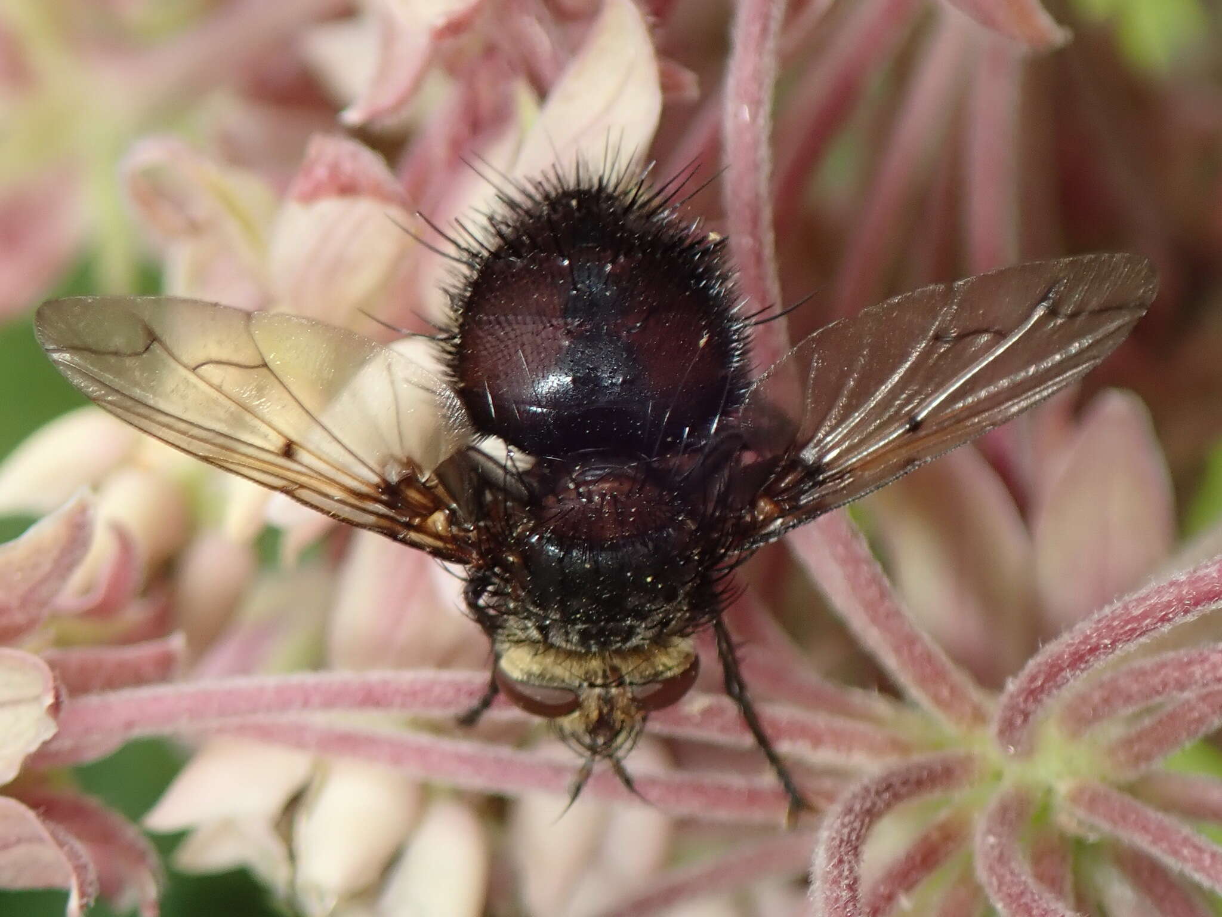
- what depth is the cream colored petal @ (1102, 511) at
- About 52 millimetres
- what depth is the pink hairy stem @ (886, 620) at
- About 48 millimetres
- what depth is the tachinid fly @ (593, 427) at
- About 44 millimetres
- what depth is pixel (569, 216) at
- About 44 millimetres
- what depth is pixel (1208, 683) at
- About 45 millimetres
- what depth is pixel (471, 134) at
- About 51 millimetres
